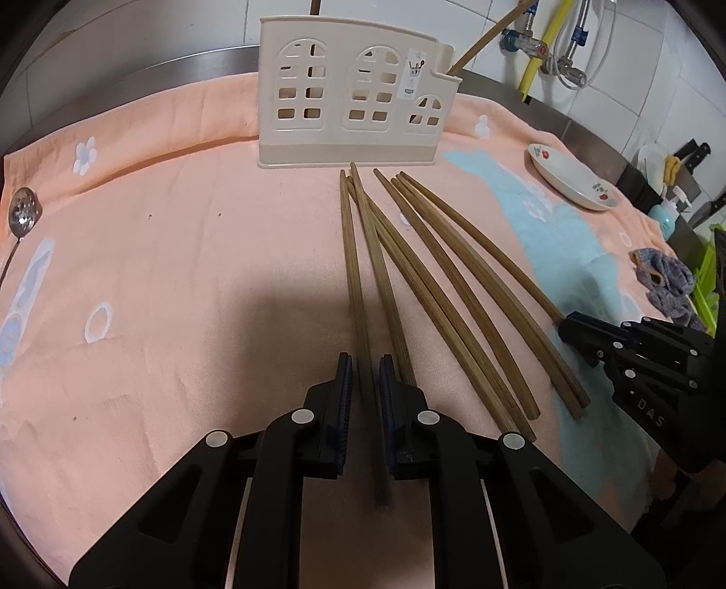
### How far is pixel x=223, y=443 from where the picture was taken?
6.2 cm

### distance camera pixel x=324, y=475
6.4 cm

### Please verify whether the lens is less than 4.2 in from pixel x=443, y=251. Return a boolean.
false

